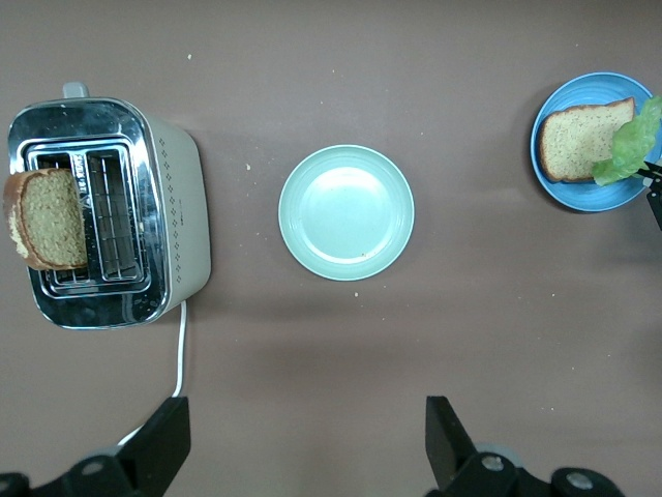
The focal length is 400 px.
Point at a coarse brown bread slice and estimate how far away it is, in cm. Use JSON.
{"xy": [575, 134], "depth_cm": 57.4}
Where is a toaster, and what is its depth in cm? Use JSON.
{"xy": [134, 165], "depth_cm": 41.9}
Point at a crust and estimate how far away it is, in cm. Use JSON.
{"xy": [17, 181], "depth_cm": 38.1}
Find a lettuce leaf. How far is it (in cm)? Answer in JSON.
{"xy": [633, 142], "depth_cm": 50.9}
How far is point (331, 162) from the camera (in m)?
0.585
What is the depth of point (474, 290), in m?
0.627
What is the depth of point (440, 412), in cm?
13.3
